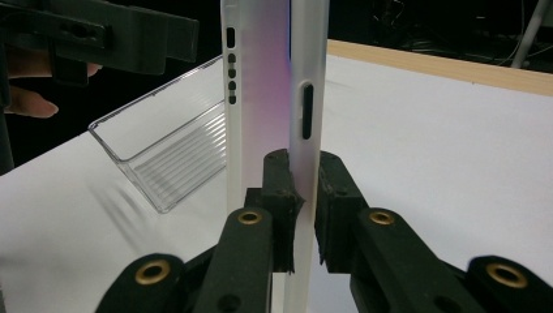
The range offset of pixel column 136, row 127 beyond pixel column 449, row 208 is 0.177 m.
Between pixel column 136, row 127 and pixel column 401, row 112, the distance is 0.357 m.
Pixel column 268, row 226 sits 0.067 m from the camera.
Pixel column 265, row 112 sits 0.118 m from the camera.
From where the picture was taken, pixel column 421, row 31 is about 1.750 m away.
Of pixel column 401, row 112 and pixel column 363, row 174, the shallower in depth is pixel column 363, row 174.
